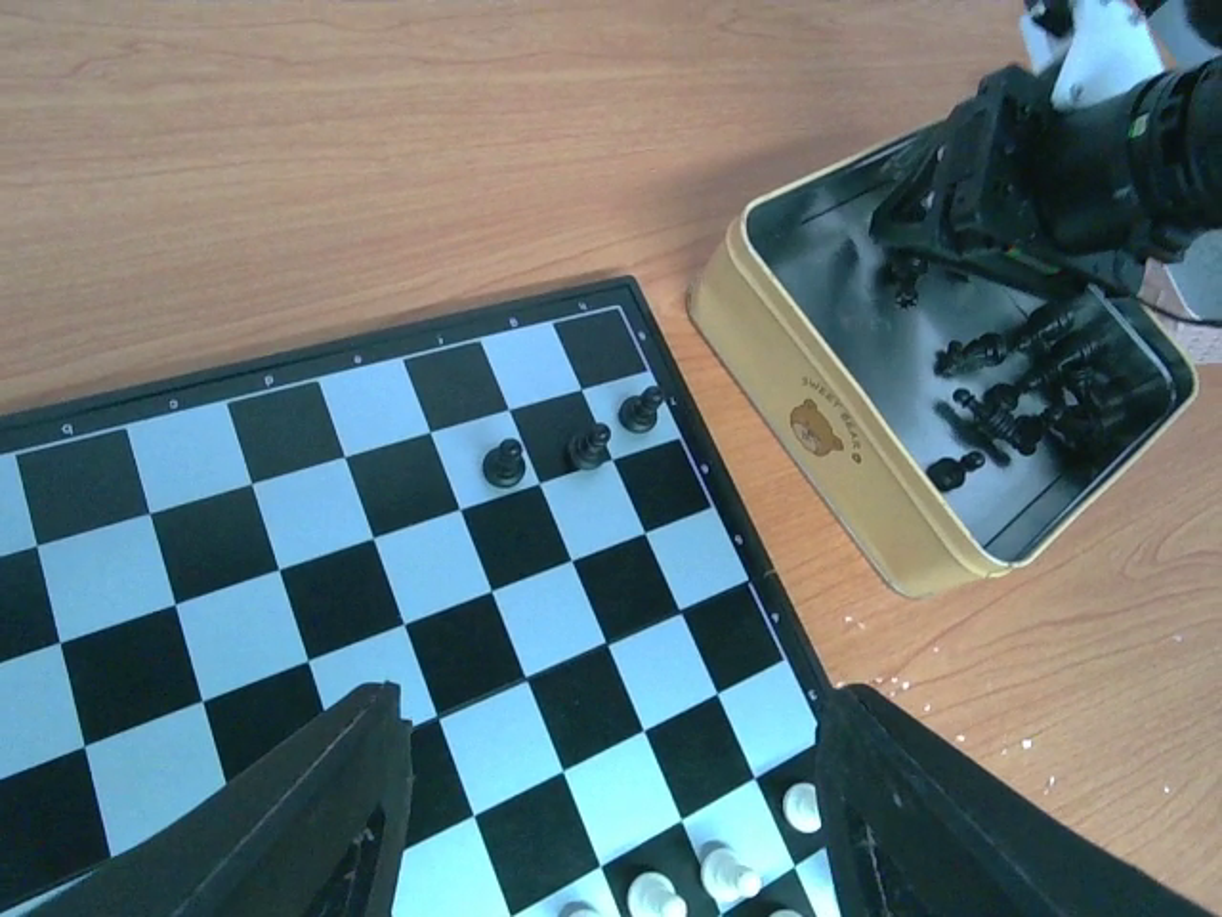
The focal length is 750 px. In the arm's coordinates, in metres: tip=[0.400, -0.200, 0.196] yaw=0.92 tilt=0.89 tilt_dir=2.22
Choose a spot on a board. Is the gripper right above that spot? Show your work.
Board: at (239, 543)
Spot straight below the gripper: (453, 768)
Error right in the image ≈ -0.076 m
Error up in the image ≈ 0.067 m
Image right, in the arm's axes = (cos(yaw), sin(yaw)) = (cos(0.92), sin(0.92)) = (0.606, 0.796)
Image up, in the arm's axes = (-sin(yaw), cos(yaw)) = (-0.796, 0.606)
Move = error right · image right + error up · image up = -0.076 · (0.606, 0.796) + 0.067 · (-0.796, 0.606) = (-0.099, -0.020) m
New position = tip + move = (0.400, -0.200) + (-0.099, -0.020) = (0.301, -0.220) m
Length of the move = √((-0.099)² + (-0.020)²) = 0.101 m
Lined up (within 0.02 m)? 0.101 ≥ 0.02, so no
